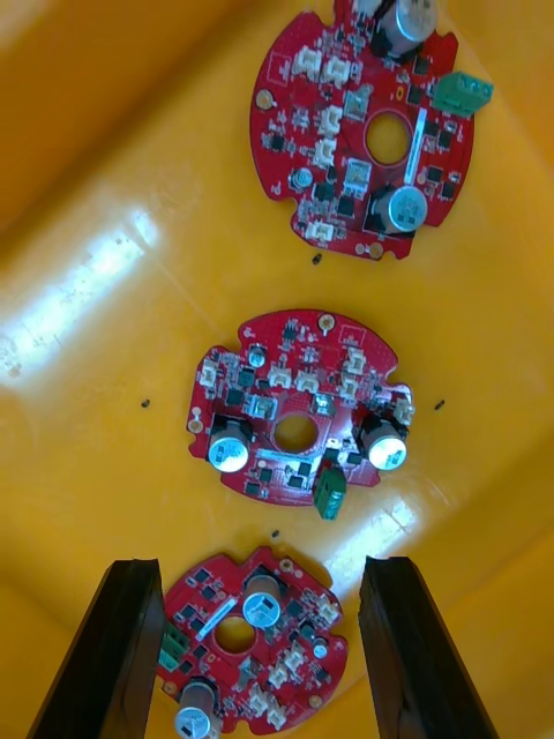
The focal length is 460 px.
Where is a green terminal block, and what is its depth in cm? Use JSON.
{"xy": [458, 94], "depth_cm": 16.5}
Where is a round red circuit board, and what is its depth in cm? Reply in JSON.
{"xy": [335, 373], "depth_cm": 18.4}
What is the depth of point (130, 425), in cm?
19.5
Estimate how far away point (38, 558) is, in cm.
20.4
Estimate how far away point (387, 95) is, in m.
0.169
